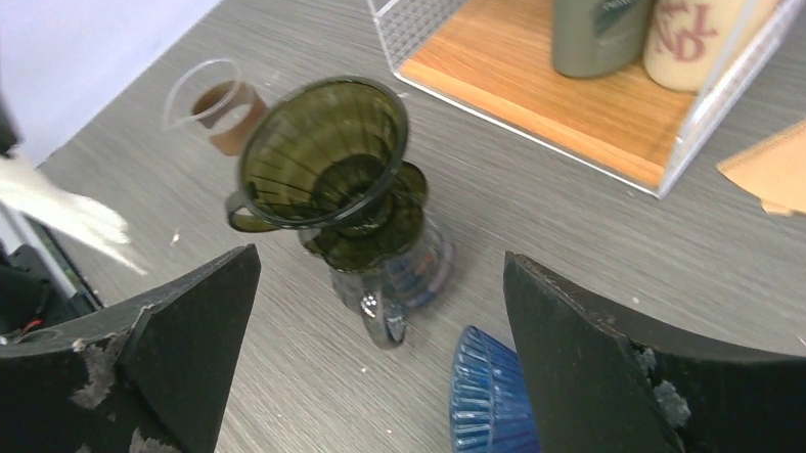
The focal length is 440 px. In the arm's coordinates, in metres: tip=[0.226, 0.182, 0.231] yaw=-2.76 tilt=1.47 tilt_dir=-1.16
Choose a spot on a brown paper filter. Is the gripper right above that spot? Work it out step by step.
Brown paper filter: pixel (774, 169)
Going straight down, the gripper lands at: (467, 387)
Offset right in the picture ≈ 0.250 m
Offset up in the picture ≈ 0.142 m
Picture right, in the arm's axes = (cos(yaw), sin(yaw)) = (cos(-2.76), sin(-2.76)) = (-0.928, -0.372)
Picture up, in the arm's axes = (-sin(yaw), cos(yaw)) = (0.372, -0.928)
Move = offset right · picture right + offset up · picture up = 0.250 · (-0.928, -0.372) + 0.142 · (0.372, -0.928) = (-0.179, -0.225) m
Target = tip + move = (0.226, 0.182) + (-0.179, -0.225) = (0.047, -0.043) m
Length of the move = √((-0.179)² + (-0.225)²) = 0.288 m
Lined up (within 0.02 m)? 0.288 ≥ 0.02, so no
